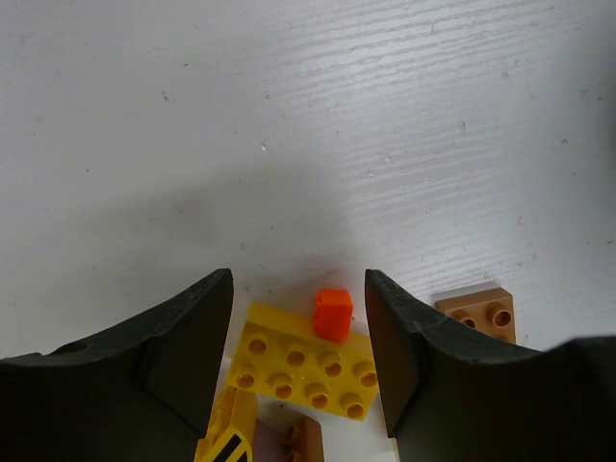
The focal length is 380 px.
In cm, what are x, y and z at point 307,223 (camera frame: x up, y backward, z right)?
(0.5, -16.1, -0.1)

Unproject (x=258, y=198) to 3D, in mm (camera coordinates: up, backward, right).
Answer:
(16, -158, -22)

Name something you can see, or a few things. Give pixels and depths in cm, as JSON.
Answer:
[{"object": "brown plate", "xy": [476, 313], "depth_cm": 16.5}, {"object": "yellow eight-stud brick", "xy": [303, 371], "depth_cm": 15.7}]

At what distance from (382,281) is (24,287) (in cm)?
15.3

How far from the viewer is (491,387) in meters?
0.048

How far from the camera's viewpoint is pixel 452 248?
16.7cm

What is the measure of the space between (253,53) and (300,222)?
69mm

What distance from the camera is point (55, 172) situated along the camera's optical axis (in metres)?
0.151

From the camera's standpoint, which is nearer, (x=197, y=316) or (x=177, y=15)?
(x=197, y=316)

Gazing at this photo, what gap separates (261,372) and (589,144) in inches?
6.63

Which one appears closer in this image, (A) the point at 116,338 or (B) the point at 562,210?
(A) the point at 116,338

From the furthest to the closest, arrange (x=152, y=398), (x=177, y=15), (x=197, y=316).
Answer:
(x=177, y=15)
(x=197, y=316)
(x=152, y=398)

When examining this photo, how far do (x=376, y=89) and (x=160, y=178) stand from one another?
0.310 feet

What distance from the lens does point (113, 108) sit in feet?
0.480

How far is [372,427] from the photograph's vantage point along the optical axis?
18.9 cm

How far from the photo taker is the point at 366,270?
0.157 m

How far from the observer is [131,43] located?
0.462ft

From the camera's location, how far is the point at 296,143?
0.153 m
